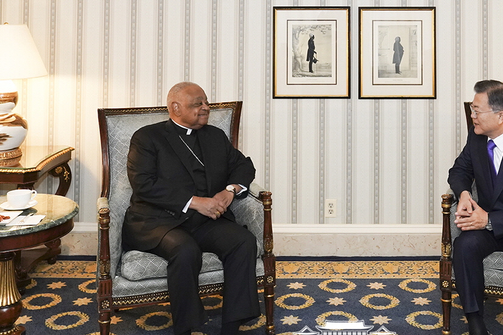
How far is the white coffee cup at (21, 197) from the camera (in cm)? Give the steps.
Endpoints: (7, 200), (35, 195)
True span ≈ 14.0 cm
Apparent span = √((35 - 7)² + (200 - 195)²) = 28 px
Focal length ≈ 700 px
Distance from the camera = focal length × true span / apparent span = 700 × 14.0 / 28 = 350.0 cm
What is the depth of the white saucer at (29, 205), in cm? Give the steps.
Endpoints: (0, 206), (37, 204)
True span ≈ 18.1 cm
Apparent span = √((37 - 0)² + (206 - 204)²) = 37 px
Distance from the camera = focal length × true span / apparent span = 700 × 18.1 / 37 = 342.4 cm
